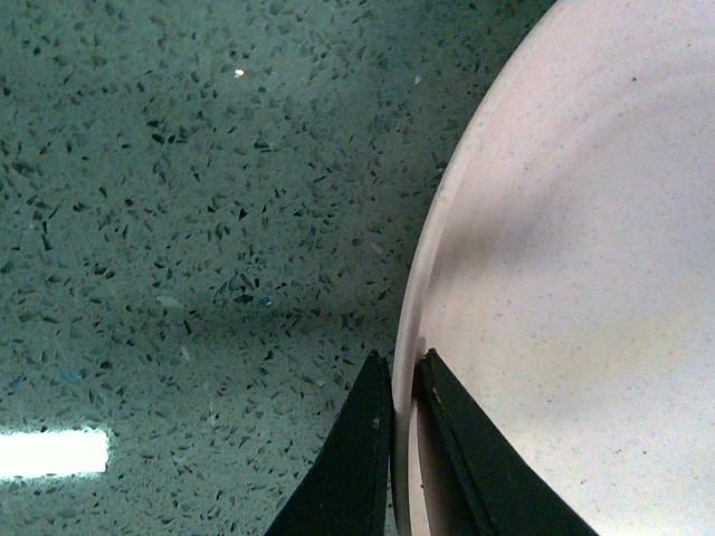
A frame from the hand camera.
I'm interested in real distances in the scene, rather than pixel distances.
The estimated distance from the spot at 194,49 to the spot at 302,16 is 2.5 centimeters.
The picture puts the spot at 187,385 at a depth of 10.7 centimeters.
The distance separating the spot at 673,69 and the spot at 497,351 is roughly 8.2 centimeters.
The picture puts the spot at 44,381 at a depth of 10.0 centimeters.
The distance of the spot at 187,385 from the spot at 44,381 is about 3.1 centimeters.
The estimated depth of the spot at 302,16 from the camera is 10.1 centimeters.
